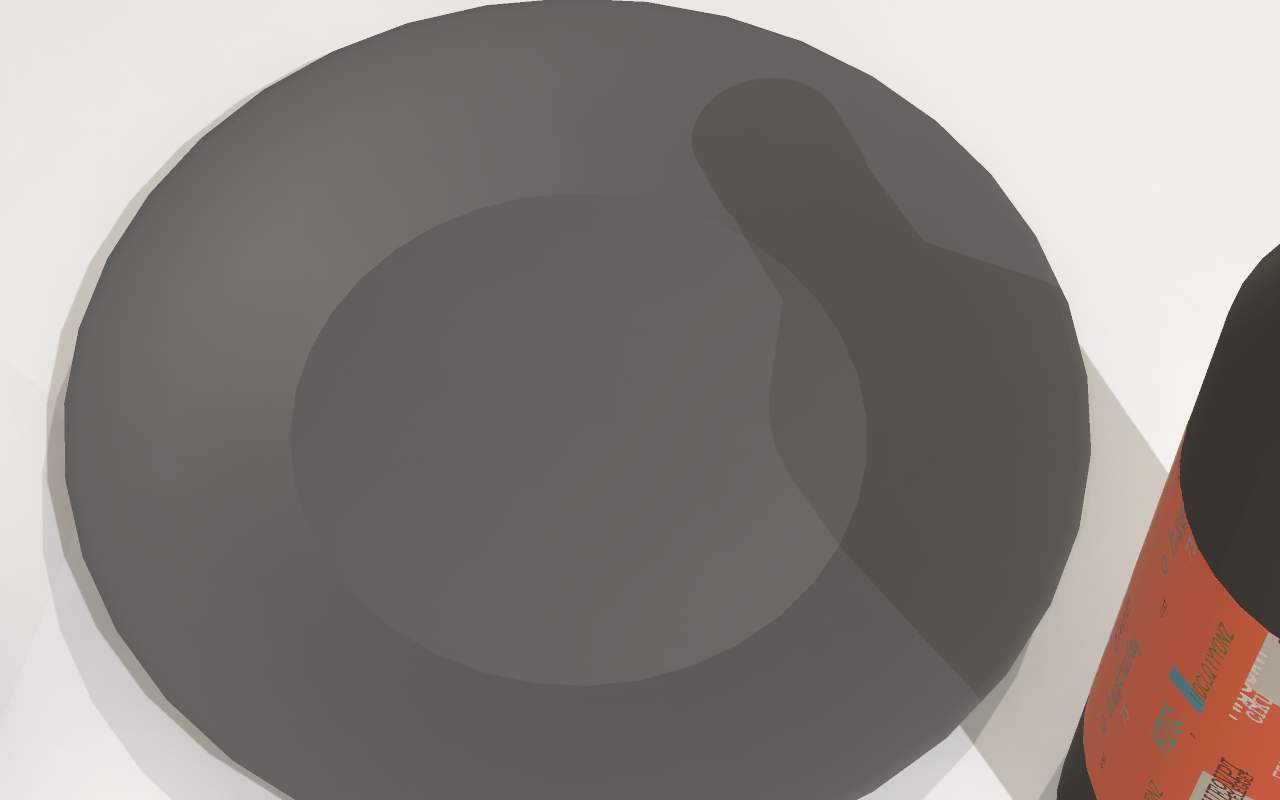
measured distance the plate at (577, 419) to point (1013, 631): 121 mm
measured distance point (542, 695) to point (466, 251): 128 mm
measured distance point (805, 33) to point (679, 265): 88 mm
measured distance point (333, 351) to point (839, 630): 147 mm
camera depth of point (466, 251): 674 mm
